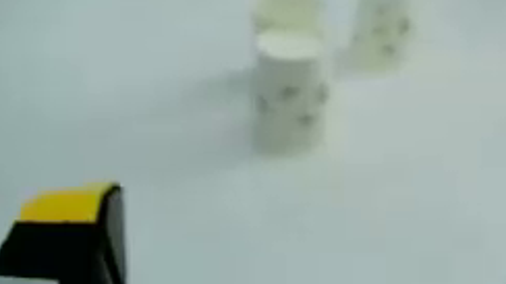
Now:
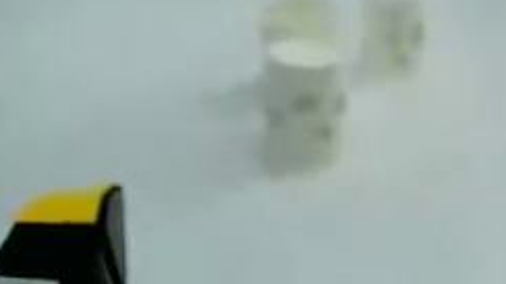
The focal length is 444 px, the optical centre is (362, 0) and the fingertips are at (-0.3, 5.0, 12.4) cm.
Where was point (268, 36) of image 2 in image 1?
[259, 28]
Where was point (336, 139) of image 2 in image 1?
[318, 127]
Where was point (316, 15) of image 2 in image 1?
[302, 9]
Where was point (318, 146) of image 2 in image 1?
[301, 133]
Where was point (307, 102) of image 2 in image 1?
[291, 92]
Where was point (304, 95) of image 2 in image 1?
[288, 85]
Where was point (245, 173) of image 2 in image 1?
[237, 161]
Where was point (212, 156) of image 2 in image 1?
[207, 146]
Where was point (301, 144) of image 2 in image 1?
[287, 131]
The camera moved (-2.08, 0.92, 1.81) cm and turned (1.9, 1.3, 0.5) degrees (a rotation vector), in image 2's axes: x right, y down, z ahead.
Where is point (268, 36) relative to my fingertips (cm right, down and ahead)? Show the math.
Same point in image 1: (259, 28)
Lens distortion: small
Corrected for the turn = (259, 28) rotated by (-1.9, -1.3, -0.5) degrees = (248, 44)
Disparity in x = 248 - 268 = -20 px
Pixels from centre = 248 - 362 = -114 px
Depth = (focal length · move right - pixels from centre · move ahead) / disparity = (444 · (-2.08) - (-114) · 1.81) / (-20) = (-923.52 - (-206.34)) / (-20) = -717.18 / (-20) = 35.9 cm
Right of the camera = (x - centre x) · depth / focal length = (268 - 362) · 35.9 / 444 = -7.6 cm
Down from the camera = (y - centre y) · depth / focal length = (36 - 0) · 35.9 / 444 = 2.9 cm
Offset = (right, down, depth) - fingertips = (-7.6, 2.9, 35.9) - (-0.3, 5.0, 12.4) = (-7.3, -2.1, 23.5) cm
Between the fingers? no
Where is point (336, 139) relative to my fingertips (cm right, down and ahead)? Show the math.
Same point in image 1: (318, 127)
Lens distortion: too large to triangulate
Depth ≈ 33.0 cm
Right of the camera ≈ -2.0 cm
Down from the camera ≈ 10.8 cm
Offset = (right, down, depth) - fingertips = (-2.0, 10.8, 33.0) - (-0.3, 5.0, 12.4) = (-1.7, 5.8, 20.6) cm
Between the fingers? no
